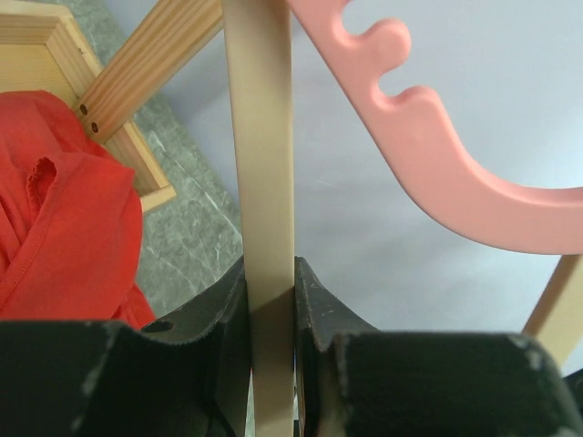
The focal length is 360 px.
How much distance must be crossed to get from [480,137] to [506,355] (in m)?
0.443

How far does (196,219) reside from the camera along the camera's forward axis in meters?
0.498

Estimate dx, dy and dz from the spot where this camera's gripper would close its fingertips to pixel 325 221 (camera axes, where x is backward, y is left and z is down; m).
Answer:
(-0.404, -0.061, -0.016)

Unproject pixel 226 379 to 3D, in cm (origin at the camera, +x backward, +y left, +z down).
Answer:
(-8.0, 1.4, 3.6)

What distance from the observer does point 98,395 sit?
0.034m

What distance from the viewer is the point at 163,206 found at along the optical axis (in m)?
0.463

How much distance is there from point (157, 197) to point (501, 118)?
0.394 m

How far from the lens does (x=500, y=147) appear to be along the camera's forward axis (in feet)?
1.340

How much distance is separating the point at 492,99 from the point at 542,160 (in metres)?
0.091

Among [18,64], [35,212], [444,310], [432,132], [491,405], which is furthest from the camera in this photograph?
[444,310]

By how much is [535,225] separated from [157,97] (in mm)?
529

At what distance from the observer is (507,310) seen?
0.512 m

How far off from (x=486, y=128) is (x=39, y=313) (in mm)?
466

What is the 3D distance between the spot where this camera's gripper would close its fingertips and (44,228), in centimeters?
20.4

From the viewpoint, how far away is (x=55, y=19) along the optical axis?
0.374 m

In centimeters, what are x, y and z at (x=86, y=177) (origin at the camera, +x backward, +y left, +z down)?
(-30.0, 17.3, -3.6)

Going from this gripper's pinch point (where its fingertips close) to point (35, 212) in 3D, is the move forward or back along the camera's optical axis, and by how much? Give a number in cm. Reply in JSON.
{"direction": "forward", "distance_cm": 10.5}

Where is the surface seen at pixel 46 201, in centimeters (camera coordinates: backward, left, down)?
(-25.7, 17.8, -1.4)

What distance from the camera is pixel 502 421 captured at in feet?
0.094

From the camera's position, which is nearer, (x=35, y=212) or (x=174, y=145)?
(x=35, y=212)

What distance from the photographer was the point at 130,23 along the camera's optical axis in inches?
20.48

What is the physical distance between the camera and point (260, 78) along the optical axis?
0.280ft

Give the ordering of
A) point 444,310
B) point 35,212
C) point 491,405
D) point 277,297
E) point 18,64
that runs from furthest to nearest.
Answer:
point 444,310 → point 18,64 → point 35,212 → point 277,297 → point 491,405

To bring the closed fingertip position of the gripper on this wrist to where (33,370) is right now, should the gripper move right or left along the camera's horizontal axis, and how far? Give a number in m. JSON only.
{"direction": "left", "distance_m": 0.017}

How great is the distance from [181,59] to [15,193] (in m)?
0.169

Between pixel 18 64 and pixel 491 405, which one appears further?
pixel 18 64

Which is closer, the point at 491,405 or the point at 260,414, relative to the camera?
the point at 491,405
